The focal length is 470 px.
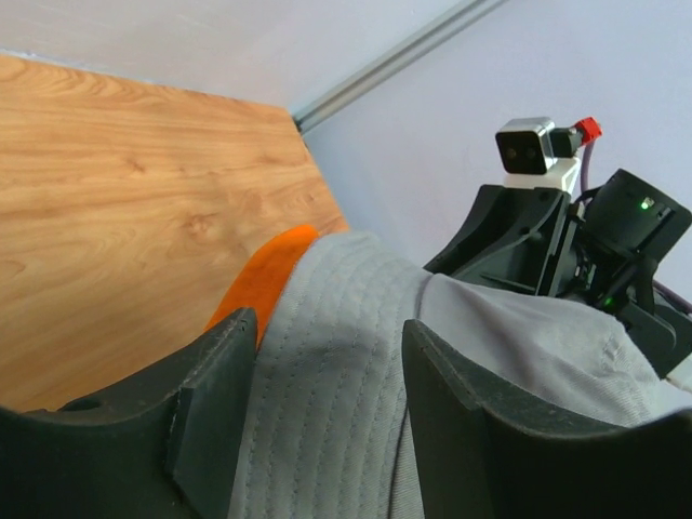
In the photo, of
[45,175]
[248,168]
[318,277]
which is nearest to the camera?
[318,277]

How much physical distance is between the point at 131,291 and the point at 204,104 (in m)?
0.287

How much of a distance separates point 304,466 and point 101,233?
251 mm

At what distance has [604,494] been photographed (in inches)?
1.77

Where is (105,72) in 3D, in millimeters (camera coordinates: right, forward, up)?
(-209, 396, 162)

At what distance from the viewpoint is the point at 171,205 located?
39.9 centimetres

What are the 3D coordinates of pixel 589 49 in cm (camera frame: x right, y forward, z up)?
(35.6, 69.1, 30.7)

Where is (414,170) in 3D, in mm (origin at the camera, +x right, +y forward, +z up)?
(116, 802, 152)

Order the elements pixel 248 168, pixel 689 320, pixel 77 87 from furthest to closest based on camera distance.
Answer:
pixel 248 168 > pixel 689 320 > pixel 77 87

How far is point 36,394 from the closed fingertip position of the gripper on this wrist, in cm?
18.7

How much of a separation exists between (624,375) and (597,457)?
17.6 centimetres

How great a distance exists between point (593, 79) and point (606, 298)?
1.467ft

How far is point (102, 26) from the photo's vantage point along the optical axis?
34.0 cm

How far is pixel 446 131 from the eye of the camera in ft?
2.539

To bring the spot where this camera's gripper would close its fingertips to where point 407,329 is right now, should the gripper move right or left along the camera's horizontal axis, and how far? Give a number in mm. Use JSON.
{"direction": "right", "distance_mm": 23}

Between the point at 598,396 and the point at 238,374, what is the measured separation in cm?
13.8

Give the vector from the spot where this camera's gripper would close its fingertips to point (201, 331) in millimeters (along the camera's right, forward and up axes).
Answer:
(-108, 215, -37)

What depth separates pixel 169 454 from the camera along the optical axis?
6.9 cm

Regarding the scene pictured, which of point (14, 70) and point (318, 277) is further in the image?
point (14, 70)

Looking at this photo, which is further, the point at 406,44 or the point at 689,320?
the point at 406,44

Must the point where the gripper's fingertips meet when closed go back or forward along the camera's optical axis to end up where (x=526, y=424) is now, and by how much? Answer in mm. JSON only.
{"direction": "back", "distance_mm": 84}

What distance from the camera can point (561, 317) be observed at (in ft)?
0.660

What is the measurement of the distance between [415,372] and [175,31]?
394 mm

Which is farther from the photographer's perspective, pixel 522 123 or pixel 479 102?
pixel 479 102

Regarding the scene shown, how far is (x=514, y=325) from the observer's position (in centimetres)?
19.1

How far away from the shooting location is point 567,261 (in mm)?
381

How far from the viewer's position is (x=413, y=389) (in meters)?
0.121
